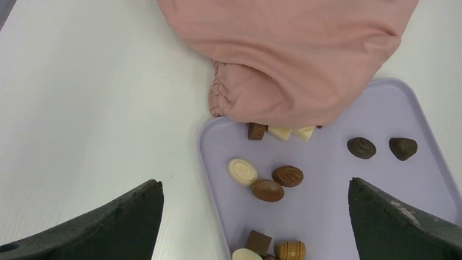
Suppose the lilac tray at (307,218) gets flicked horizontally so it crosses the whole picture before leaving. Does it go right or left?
left
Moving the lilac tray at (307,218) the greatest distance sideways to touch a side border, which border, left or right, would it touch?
left
